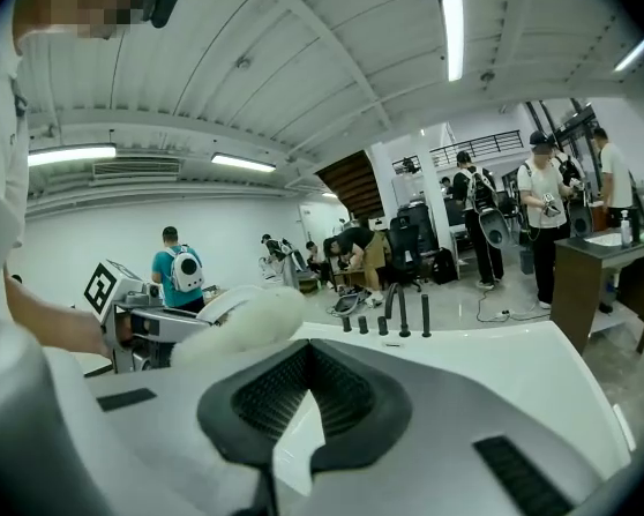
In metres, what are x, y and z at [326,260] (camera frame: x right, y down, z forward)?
(0.092, 0.055, 3.926)

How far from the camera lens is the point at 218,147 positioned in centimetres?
208.8

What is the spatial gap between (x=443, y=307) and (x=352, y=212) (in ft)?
11.886

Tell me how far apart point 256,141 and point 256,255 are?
241.7 centimetres

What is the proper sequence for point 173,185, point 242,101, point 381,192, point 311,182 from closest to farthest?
point 242,101, point 173,185, point 381,192, point 311,182

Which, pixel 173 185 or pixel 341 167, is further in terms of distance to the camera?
pixel 341 167

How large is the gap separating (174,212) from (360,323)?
11.377 feet

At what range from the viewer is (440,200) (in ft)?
8.040

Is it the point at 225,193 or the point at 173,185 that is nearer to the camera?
the point at 173,185

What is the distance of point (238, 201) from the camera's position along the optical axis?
11.863 ft

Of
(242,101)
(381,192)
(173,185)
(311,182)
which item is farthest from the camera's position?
(311,182)

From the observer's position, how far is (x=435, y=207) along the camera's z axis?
2.520 meters

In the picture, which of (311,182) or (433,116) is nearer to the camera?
(433,116)

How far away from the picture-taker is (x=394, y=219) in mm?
2380

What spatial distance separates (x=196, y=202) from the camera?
2848 mm

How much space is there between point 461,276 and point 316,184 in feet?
13.435

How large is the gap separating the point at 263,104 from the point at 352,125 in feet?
5.176

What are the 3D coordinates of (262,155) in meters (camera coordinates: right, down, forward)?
(-1.058, -1.840, 2.754)

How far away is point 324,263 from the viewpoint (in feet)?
12.870

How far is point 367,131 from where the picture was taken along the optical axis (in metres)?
2.663

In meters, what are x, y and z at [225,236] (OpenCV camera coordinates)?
(-1.976, -0.441, 3.292)

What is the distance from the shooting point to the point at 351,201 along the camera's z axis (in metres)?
4.688

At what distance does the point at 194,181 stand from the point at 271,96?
2032mm
